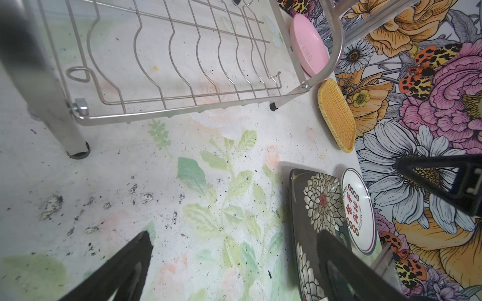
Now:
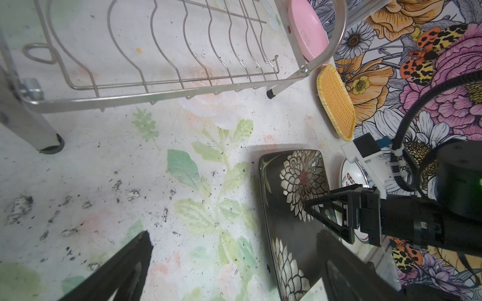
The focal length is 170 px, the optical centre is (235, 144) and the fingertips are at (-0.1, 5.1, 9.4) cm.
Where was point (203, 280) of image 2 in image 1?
[207, 281]
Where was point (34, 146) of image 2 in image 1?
[67, 152]
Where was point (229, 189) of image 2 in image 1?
[233, 196]
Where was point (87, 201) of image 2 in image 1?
[108, 202]
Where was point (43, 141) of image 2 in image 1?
[74, 148]
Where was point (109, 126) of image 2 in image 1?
[128, 135]
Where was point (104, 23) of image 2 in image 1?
[130, 45]
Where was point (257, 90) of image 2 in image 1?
[260, 104]
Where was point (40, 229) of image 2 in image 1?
[67, 226]
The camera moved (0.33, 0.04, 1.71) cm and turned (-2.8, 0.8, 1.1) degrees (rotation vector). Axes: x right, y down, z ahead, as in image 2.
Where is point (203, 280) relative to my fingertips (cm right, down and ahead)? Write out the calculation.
Same point in image 1: (207, 281)
Lens distortion: small
Without the rotation = (207, 281) rotated by (2.8, -0.8, -1.1) degrees = (208, 269)
Disparity in y = 269 - 280 = -11 px
Pixels from centre = 269 - 144 = 125 px
Depth = (focal length * move down - pixels from centre * move ahead) / disparity = (170 * 0.04 - 125 * 1.71) / (-11) = (6.8 - 213.75) / (-11) = -206.95 / (-11) = 18.8 cm
Right of the camera ≈ -3.6 cm
Down from the camera ≈ 14.0 cm
From the fingertips = (right, down, depth) - fingertips = (-3.6, 14.0, 18.8) - (-0.1, 5.1, 9.4) = (-3.5, 8.9, 9.4) cm
Would closing now pinch that exact spot? no
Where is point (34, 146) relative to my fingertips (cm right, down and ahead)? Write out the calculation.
Same point in image 1: (67, 152)
Lens distortion: small
Without the rotation = (67, 152) rotated by (2.8, -0.8, -1.1) degrees = (63, 147)
Disparity in x = 63 - 34 = 29 px
Pixels from centre = 63 - 235 = -172 px
Depth = (focal length * move right - pixels from centre * move ahead) / disparity = (170 * 0.33 - (-172) * 1.71) / 29 = (56.1 - (-294.12)) / 29 = 350.22 / 29 = 12.1 cm
Right of the camera = (x - centre x) * depth / focal length = (34 - 235) * 12.1 / 170 = -14.3 cm
Down from the camera = (y - centre y) * depth / focal length = (146 - 144) * 12.1 / 170 = 0.1 cm
From the fingertips = (right, down, depth) - fingertips = (-14.3, 0.1, 12.1) - (-0.1, 5.1, 9.4) = (-14.2, -5.0, 2.7) cm
Would closing now pinch that exact spot? no
